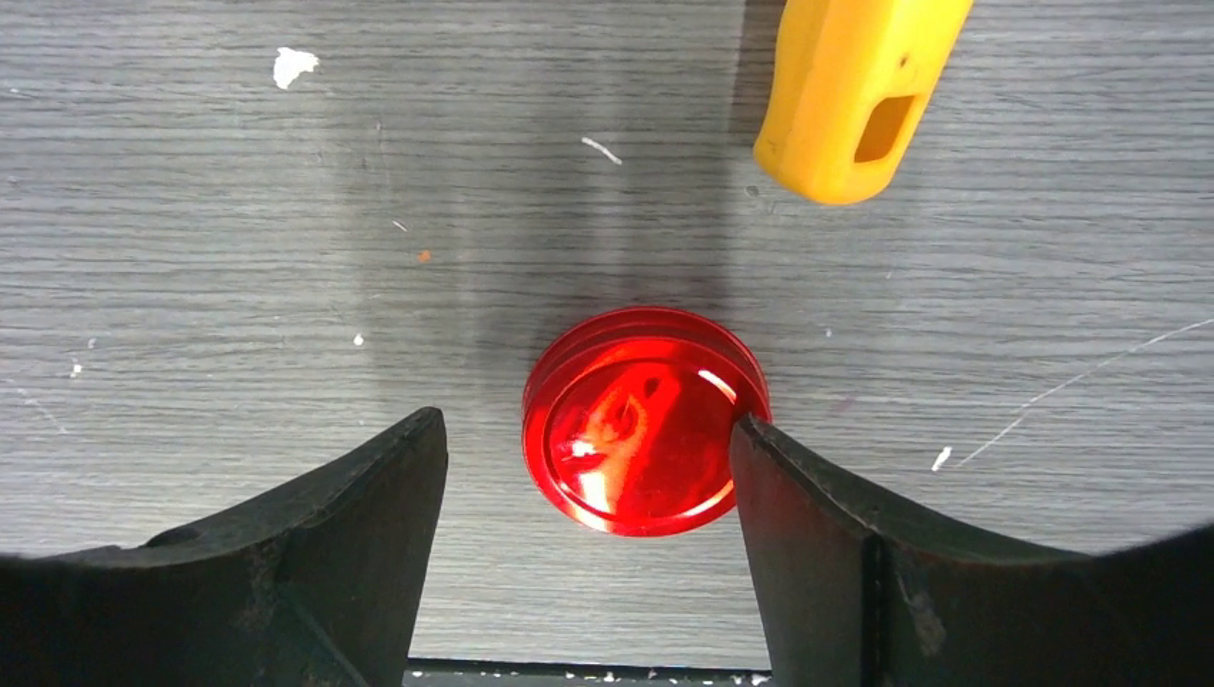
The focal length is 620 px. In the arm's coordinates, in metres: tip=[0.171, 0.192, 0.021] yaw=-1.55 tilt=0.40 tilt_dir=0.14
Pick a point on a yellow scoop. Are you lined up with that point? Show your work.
Yellow scoop: pixel (862, 49)
Going straight down, the gripper lands at: (586, 426)
Gap right in the picture ≈ 0.045 m
Gap up in the picture ≈ 0.082 m
Picture right, in the arm's axes = (cos(yaw), sin(yaw)) = (cos(-1.55), sin(-1.55)) = (0.021, -1.000)
Picture up, in the arm's axes = (-sin(yaw), cos(yaw)) = (1.000, 0.021)
Move = gap right × picture right + gap up × picture up = 0.045 × (0.021, -1.000) + 0.082 × (1.000, 0.021) = (0.083, -0.043) m
Target = tip + move = (0.171, 0.192) + (0.083, -0.043) = (0.254, 0.149) m
Distance to move = √(0.083² + (-0.043)²) = 0.093 m
Lined up (within 0.02 m)? 0.093 ≥ 0.02, so no
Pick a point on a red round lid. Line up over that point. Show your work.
Red round lid: pixel (646, 379)
Going straight down, the gripper lands at: (586, 426)
Gap right in the picture ≈ 0.013 m
Gap up in the picture ≈ 0.015 m
Picture right, in the arm's axes = (cos(yaw), sin(yaw)) = (cos(-1.55), sin(-1.55)) = (0.021, -1.000)
Picture up, in the arm's axes = (-sin(yaw), cos(yaw)) = (1.000, 0.021)
Move = gap right × picture right + gap up × picture up = 0.013 × (0.021, -1.000) + 0.015 × (1.000, 0.021) = (0.015, -0.013) m
Target = tip + move = (0.171, 0.192) + (0.015, -0.013) = (0.186, 0.179) m
Distance to move = √(0.015² + (-0.013)²) = 0.01985 m
Lined up before moving (within 0.02 m)? 0.01985 < 0.02, so yes
